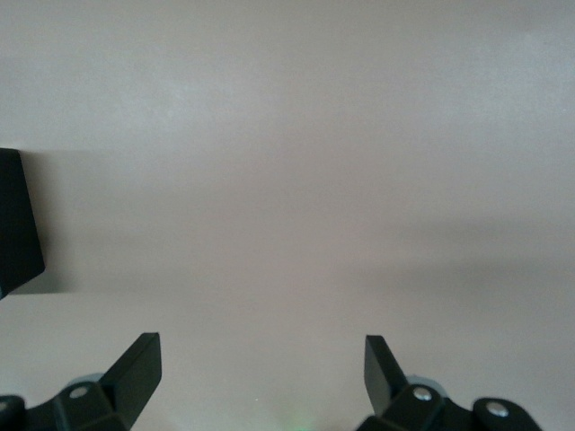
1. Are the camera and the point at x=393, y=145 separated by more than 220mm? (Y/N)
Y
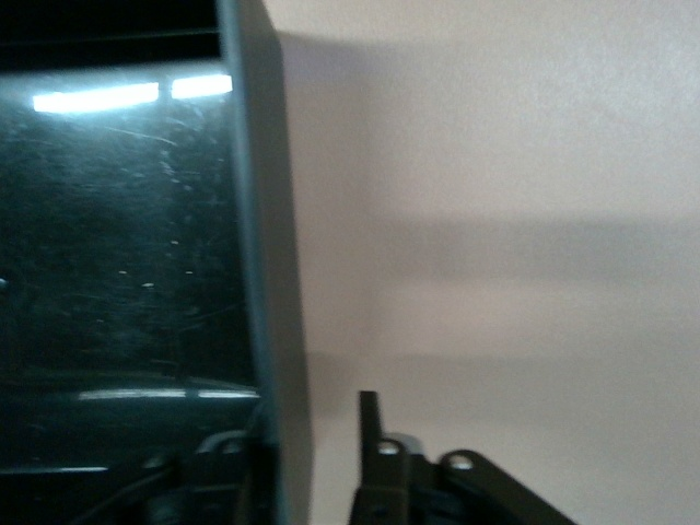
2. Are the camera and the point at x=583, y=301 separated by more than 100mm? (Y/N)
Y
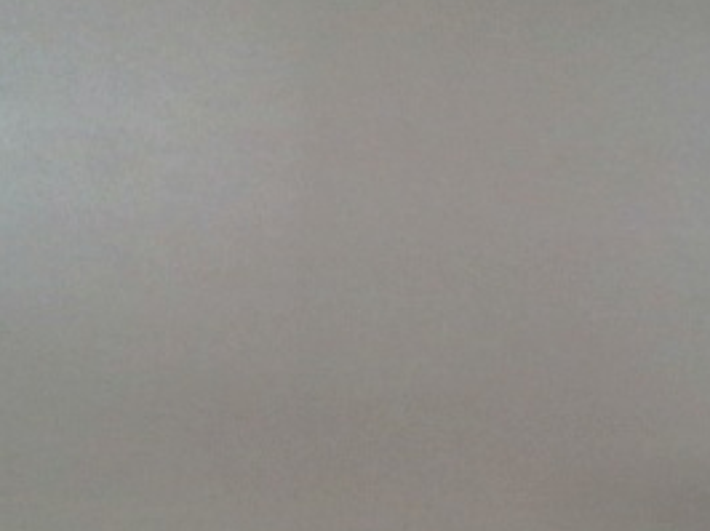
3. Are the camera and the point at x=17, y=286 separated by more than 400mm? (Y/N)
Y
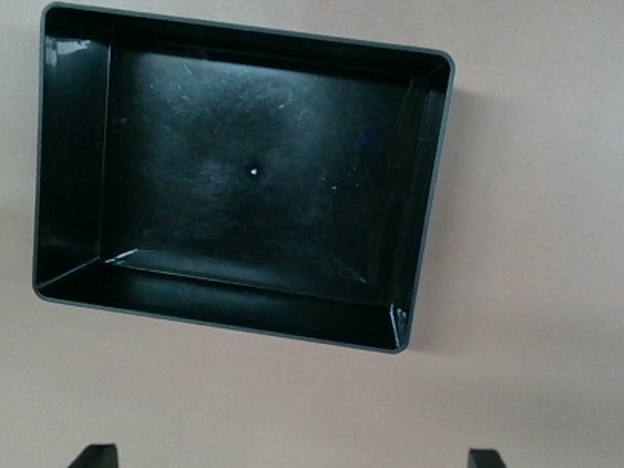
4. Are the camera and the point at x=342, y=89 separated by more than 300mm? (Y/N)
Y
